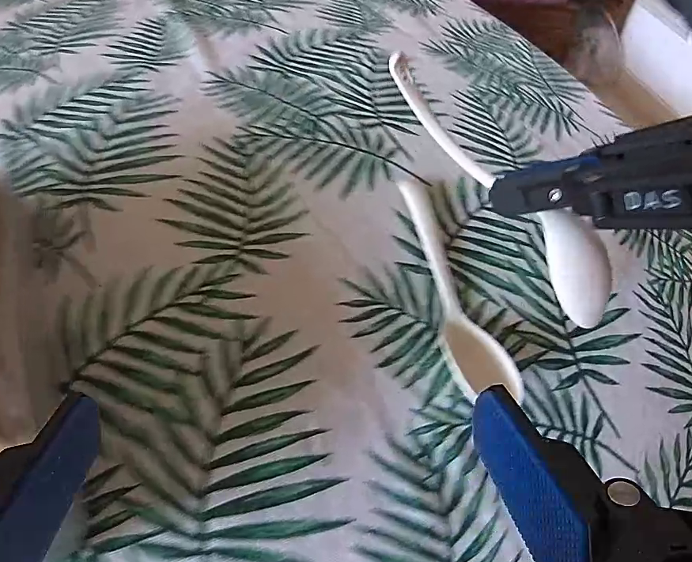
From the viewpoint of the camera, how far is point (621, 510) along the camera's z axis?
7.0cm

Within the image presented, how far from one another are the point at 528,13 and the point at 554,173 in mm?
1031

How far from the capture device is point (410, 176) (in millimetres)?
304

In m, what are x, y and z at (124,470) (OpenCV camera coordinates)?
(-0.089, 0.080, 0.176)

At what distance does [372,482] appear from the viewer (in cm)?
19.2

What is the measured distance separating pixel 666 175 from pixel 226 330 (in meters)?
0.194

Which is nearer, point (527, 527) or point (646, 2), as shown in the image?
point (527, 527)

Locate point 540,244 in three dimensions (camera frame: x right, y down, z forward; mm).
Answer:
(123, -22, 289)

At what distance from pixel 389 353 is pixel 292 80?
0.750 ft

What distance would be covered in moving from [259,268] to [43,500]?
0.177 metres

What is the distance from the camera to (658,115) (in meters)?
1.440

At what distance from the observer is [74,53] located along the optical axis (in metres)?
0.341

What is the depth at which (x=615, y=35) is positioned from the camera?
4.639 ft

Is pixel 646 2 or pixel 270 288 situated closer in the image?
pixel 270 288

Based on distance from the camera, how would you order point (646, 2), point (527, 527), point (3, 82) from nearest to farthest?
point (527, 527), point (3, 82), point (646, 2)

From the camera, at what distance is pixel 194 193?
10.51 inches

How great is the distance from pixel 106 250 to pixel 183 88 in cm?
15.5

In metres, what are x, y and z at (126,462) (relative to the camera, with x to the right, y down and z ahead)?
(-0.089, 0.077, 0.178)

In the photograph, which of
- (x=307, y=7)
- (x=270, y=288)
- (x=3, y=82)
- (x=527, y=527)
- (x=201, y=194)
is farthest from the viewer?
(x=307, y=7)

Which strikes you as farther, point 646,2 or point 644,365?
point 646,2

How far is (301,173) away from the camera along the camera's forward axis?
0.290 metres

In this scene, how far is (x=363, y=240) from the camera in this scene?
267mm

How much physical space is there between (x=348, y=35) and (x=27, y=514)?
43.4 cm
